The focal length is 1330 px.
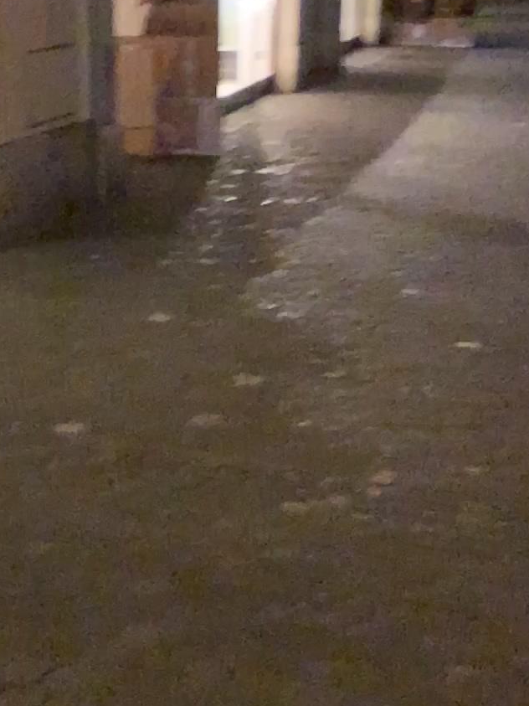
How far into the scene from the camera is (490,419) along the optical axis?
418 centimetres

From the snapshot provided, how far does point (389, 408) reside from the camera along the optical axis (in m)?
4.24

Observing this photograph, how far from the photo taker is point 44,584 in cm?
300

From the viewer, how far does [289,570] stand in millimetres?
3135

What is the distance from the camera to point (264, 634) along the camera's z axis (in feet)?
9.33

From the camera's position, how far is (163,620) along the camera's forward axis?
9.42 feet

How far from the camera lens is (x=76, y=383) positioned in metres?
4.32

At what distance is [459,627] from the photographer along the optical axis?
2918 mm
